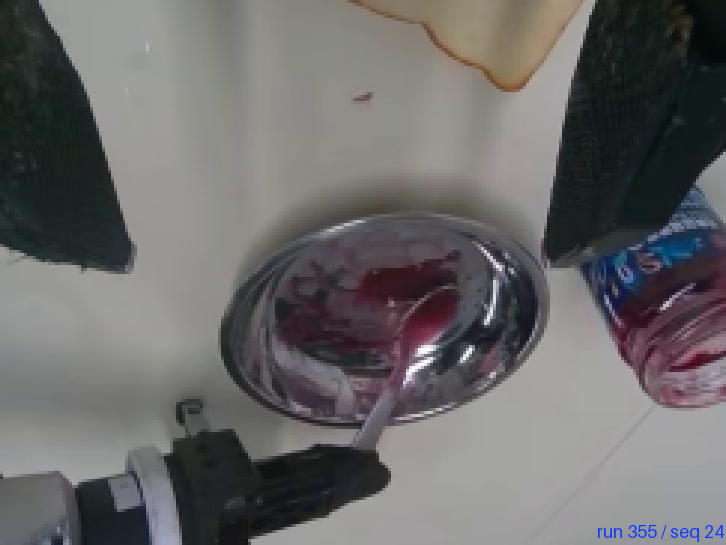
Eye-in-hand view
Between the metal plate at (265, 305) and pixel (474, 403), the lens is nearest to the metal plate at (265, 305).
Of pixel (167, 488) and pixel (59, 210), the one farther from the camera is pixel (167, 488).
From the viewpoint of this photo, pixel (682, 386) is 0.207 m away.
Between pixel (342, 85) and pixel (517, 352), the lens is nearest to pixel (342, 85).
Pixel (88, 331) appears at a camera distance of 0.266 m.
